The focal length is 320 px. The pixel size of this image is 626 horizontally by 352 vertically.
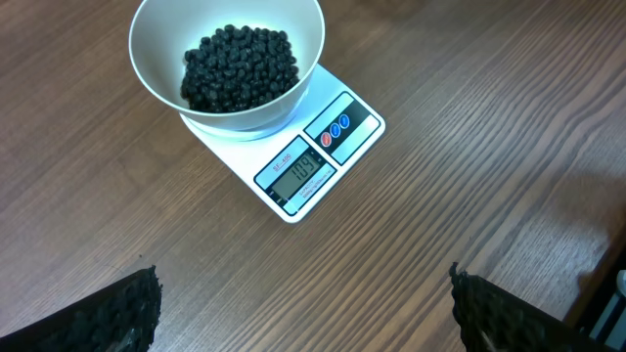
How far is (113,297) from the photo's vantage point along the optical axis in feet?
0.24

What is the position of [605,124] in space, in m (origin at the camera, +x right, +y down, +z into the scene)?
(0.341, -0.061, 0.368)

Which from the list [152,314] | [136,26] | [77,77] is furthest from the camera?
[77,77]

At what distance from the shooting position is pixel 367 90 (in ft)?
1.23

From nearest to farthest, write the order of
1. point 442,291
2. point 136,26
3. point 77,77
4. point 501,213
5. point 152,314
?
1. point 152,314
2. point 136,26
3. point 442,291
4. point 501,213
5. point 77,77

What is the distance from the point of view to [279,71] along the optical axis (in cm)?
31.8

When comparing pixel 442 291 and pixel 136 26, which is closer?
pixel 136 26

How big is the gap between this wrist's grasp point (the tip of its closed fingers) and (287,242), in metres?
0.23

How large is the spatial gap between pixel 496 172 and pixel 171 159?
1.169 feet

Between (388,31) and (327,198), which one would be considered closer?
(327,198)

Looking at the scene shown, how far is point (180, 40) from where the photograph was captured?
0.32 meters

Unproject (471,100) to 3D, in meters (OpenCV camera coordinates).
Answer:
(0.186, -0.091, 0.374)

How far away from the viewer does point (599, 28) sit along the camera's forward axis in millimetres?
409

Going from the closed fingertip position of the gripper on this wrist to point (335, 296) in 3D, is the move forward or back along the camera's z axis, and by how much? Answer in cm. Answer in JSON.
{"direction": "forward", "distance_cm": 21.2}

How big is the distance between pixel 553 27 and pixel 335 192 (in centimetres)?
36.4

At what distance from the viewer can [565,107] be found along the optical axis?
1.226 feet

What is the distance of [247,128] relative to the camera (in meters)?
0.29

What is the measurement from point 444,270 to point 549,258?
0.11 m

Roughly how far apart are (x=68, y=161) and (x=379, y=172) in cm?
33.7

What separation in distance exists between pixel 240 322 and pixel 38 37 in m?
0.42

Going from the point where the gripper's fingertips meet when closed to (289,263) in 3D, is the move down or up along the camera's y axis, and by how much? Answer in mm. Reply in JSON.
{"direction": "down", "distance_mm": 52}

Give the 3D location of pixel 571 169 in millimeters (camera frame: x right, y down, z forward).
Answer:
(287, -8, 351)

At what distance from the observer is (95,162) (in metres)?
0.34

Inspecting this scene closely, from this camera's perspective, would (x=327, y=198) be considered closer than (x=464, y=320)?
No

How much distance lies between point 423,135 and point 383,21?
0.538ft

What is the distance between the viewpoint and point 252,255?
1.038 feet

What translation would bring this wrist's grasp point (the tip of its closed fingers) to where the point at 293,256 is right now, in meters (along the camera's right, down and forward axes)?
(-0.020, 0.046, 0.222)
